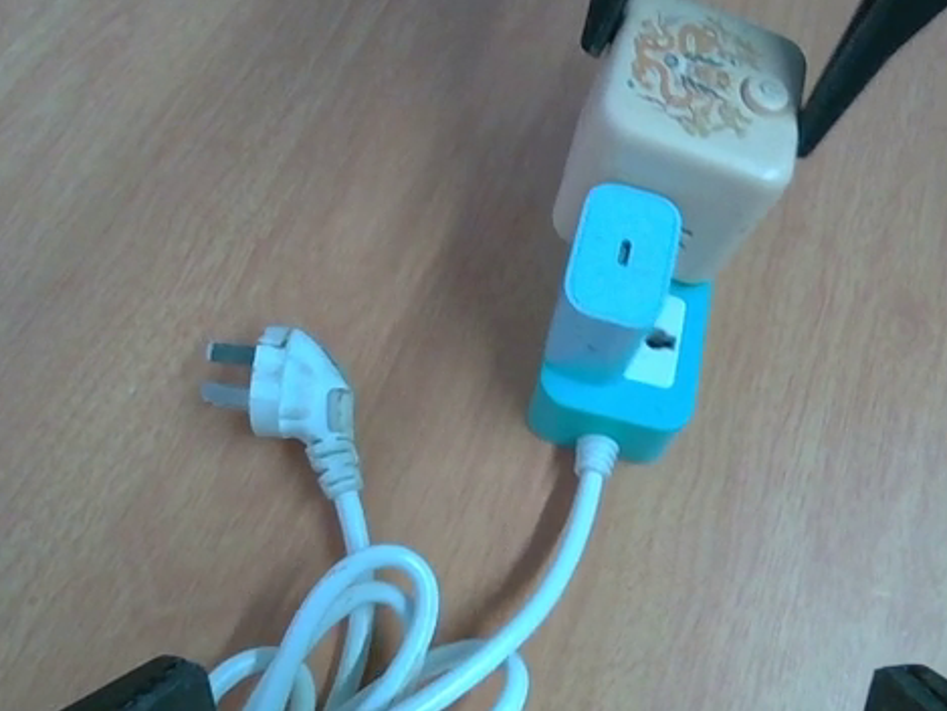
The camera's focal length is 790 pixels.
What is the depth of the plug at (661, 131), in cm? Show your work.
Physical size: about 5.8 cm
Endpoints: (586, 104), (790, 178)
Size in pixels = sqrt((790 - 586)^2 + (178 - 104)^2) = 217 px
Depth = focal length * physical size / size in pixels = 790 * 5.8 / 217 = 21.1 cm
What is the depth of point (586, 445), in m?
0.25
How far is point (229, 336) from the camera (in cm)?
26.9
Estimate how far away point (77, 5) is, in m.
0.31
